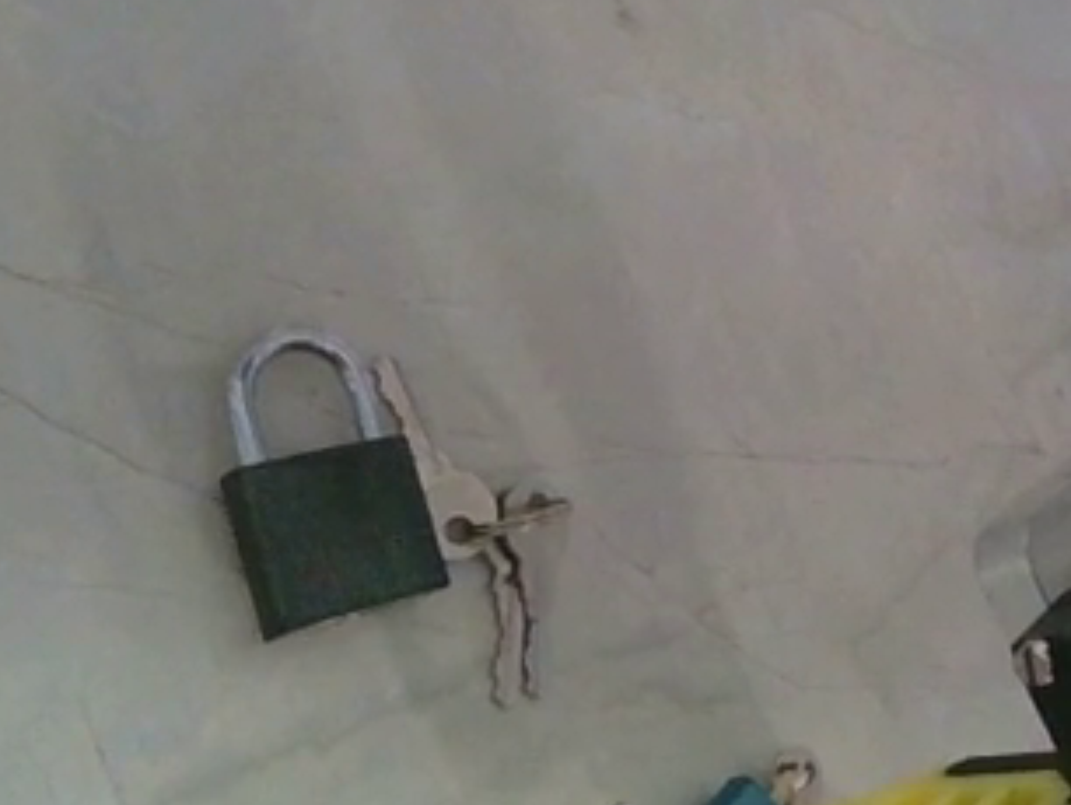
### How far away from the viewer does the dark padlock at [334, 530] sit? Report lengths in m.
0.224 metres.

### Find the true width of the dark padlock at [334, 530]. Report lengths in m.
0.031 metres.

